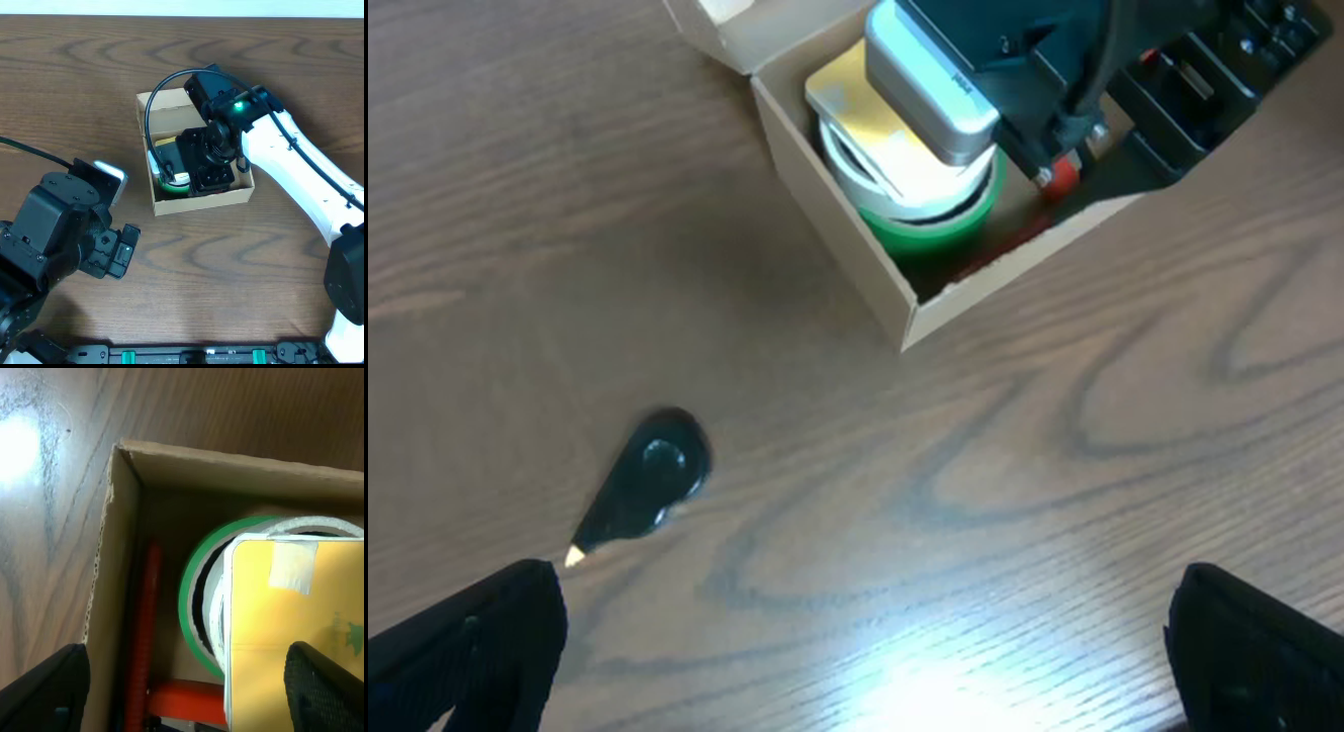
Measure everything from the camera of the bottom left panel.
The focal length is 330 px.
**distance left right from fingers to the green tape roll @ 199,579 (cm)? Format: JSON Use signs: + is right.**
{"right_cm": 0.6}

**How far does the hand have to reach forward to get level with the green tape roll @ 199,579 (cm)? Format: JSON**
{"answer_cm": 6.2}

